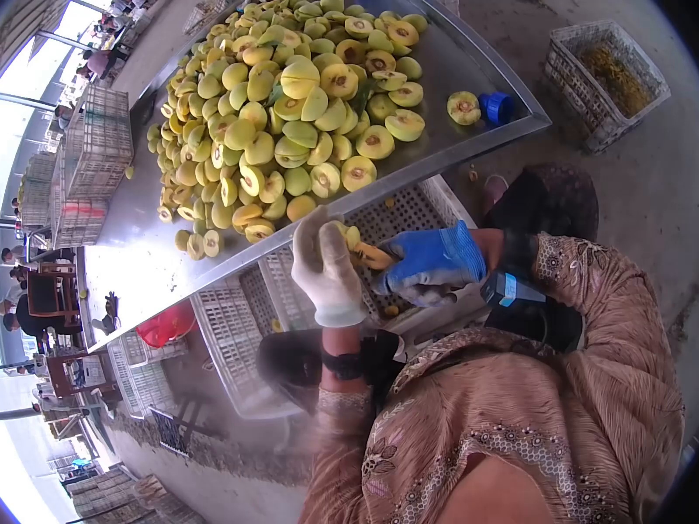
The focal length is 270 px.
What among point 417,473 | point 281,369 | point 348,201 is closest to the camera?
point 417,473

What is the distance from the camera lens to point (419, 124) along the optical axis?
0.386 metres

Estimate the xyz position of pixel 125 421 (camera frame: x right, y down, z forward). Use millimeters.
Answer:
(-1941, 1432, 1417)

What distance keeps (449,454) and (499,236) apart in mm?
219

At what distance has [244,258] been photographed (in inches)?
18.74

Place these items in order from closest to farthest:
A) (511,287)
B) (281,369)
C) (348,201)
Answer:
(511,287) → (348,201) → (281,369)

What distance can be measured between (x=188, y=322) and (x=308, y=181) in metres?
0.827

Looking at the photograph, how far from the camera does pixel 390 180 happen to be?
1.263 feet

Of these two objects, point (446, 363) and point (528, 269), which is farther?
point (446, 363)

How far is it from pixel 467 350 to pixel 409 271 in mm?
181

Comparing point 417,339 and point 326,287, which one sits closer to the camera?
point 326,287

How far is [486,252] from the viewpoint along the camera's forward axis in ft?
0.813

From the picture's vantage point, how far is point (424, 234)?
272 millimetres

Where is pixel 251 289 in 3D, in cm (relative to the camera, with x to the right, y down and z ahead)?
(-38.2, 10.9, 99.8)

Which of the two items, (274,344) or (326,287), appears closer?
(326,287)

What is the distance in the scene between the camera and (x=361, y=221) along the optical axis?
853 millimetres

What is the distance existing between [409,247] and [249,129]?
0.330 meters

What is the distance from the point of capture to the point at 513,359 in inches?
9.27

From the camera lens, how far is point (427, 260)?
0.257 m

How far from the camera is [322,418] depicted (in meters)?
0.320

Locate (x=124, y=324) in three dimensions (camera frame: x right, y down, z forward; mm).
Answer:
(-877, 251, 759)

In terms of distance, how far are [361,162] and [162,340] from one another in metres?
0.999

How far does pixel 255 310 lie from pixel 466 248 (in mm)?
905
